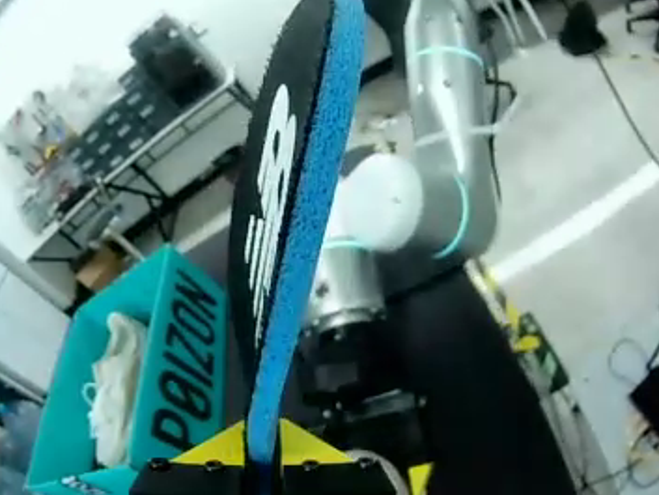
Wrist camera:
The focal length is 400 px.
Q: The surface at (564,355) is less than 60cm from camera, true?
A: Nope
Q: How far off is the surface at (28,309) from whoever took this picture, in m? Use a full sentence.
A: The z-distance from the camera to the surface at (28,309) is 2.586m.
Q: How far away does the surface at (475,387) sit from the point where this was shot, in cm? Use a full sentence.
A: From where the picture was taken, the surface at (475,387) is about 39.4cm away.
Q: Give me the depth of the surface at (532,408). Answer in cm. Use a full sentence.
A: The camera sees the surface at (532,408) at a depth of 34.5cm.
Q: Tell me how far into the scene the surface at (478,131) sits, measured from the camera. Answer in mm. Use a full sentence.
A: From the lens, the surface at (478,131) is about 413mm away.
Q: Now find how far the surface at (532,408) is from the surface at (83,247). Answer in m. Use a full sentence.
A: Between the surface at (83,247) and the surface at (532,408), the distance is 3.940m.
